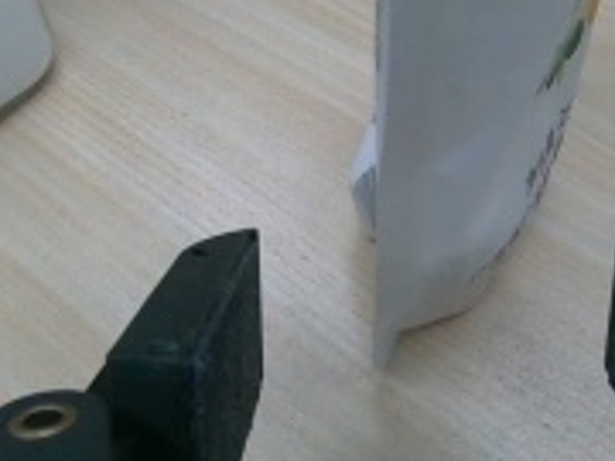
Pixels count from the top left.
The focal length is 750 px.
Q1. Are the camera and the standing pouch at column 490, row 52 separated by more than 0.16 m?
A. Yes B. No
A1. B.

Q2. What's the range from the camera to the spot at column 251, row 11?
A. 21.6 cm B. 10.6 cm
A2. A.

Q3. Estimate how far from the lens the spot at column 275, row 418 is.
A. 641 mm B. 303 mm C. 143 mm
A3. C.

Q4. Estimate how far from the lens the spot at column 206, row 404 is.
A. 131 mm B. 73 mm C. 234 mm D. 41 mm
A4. B.

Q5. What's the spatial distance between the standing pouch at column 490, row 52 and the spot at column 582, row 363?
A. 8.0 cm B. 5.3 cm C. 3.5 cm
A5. A.

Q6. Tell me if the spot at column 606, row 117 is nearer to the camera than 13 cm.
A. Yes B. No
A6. B.

